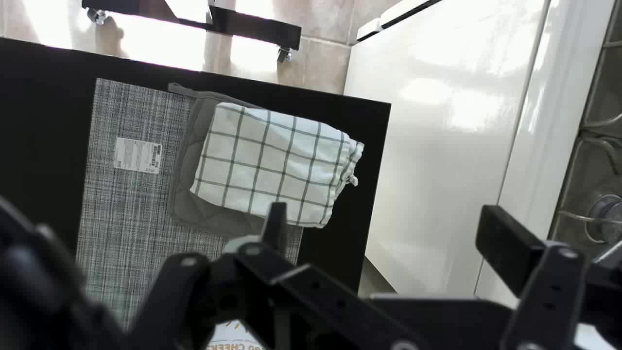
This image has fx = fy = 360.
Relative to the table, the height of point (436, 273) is 0.030 meters.
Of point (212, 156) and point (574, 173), point (212, 156) is lower.
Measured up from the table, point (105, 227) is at 0.000 meters.
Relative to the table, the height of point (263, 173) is 0.027 meters.
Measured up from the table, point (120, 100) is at 0.000 meters.
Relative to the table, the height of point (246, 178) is 0.030 meters.
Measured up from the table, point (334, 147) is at 0.032 meters.
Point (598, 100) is 0.162 meters above the table.
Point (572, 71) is 0.152 meters above the table.
